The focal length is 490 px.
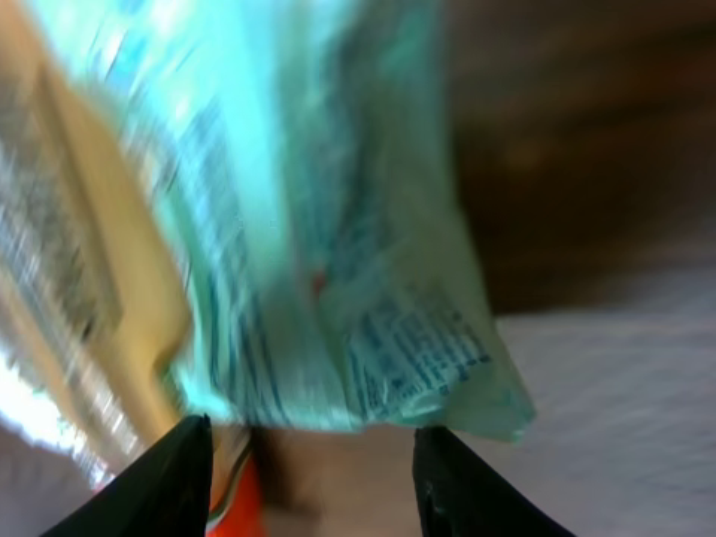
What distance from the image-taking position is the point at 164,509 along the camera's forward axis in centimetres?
6.7

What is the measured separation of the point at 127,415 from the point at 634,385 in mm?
115

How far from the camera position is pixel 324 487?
0.538ft

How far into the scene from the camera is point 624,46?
0.080m

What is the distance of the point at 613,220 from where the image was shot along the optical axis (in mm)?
93

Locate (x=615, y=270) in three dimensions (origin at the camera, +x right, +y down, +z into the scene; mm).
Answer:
(49, 0, 97)

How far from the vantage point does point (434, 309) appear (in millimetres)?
81

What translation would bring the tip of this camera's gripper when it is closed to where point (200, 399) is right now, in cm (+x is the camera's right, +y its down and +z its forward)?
(-2.5, -0.6, 0.7)

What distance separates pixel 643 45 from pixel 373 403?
2.85 inches

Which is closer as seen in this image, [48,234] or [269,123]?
[269,123]

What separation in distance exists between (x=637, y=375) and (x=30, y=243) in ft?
0.421

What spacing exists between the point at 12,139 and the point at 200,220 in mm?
43

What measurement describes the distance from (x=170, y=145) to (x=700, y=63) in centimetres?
8.3

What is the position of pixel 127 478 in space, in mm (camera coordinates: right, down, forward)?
(-32, 29, 65)

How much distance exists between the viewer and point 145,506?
60mm

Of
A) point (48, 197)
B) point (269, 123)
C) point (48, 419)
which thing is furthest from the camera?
point (48, 419)

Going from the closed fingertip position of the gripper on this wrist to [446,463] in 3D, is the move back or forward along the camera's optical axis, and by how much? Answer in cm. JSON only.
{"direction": "back", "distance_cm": 1.9}

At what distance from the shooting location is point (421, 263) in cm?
8.0

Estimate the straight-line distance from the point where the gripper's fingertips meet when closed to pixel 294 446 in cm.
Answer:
7.2

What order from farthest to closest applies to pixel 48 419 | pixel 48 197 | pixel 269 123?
1. pixel 48 419
2. pixel 48 197
3. pixel 269 123

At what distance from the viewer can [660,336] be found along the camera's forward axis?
0.325ft

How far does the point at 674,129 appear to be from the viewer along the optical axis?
83 millimetres

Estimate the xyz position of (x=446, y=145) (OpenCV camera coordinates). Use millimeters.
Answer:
(17, -24, 97)

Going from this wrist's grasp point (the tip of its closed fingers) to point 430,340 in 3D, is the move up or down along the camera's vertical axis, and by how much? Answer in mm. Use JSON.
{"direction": "up", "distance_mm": 23}

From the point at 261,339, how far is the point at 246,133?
3.6cm

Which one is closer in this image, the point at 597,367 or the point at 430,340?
the point at 430,340

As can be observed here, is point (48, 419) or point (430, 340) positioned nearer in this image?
point (430, 340)
